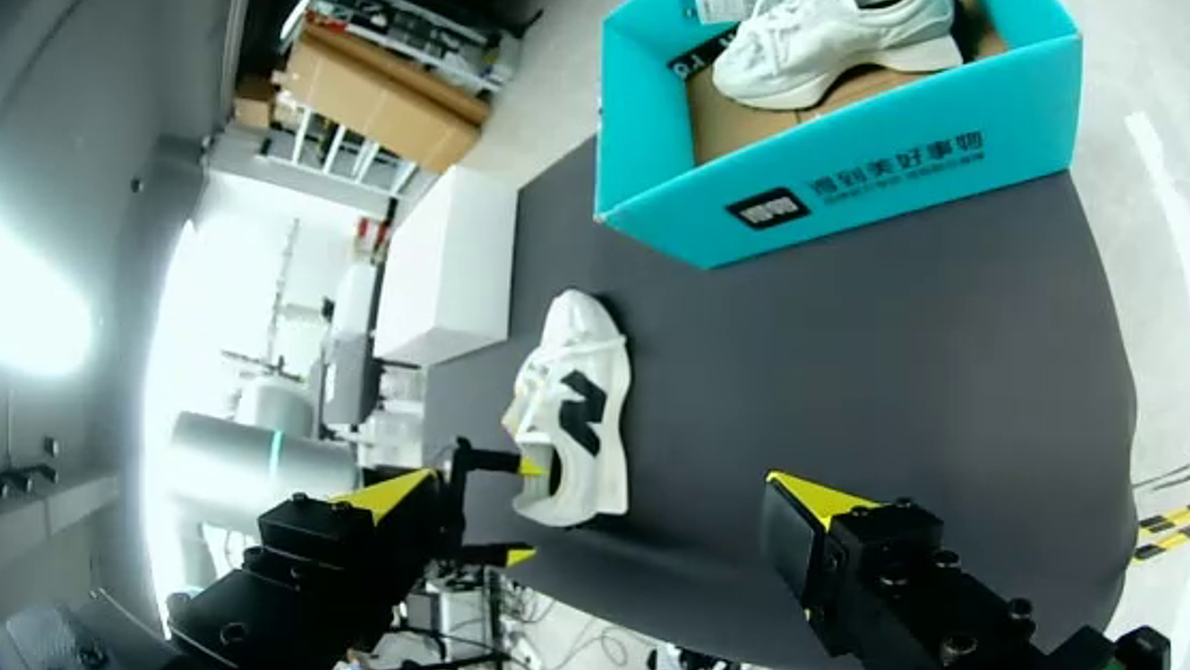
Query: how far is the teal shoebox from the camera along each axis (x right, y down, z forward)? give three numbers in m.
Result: 0.118, -0.100, 0.302
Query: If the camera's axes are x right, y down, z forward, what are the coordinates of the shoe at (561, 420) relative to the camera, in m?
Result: -0.044, 0.109, 0.479
